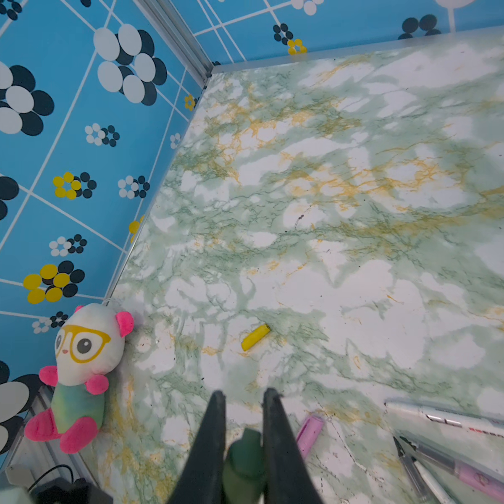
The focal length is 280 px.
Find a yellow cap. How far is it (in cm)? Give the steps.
Pixel: (255, 337)
Opposite edges: (242, 347), (268, 325)
Span in the image = √((268 − 242)² + (347 − 325)²) = 34 px
Real span ≈ 4.2 cm
Distance = focal length × real span / span in the image = 280 × 4.2 / 34 = 34.6 cm
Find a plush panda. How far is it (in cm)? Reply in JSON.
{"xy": [87, 349], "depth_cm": 41.2}
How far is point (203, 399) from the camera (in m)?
0.365
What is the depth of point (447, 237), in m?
0.285
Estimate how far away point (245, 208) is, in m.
0.434
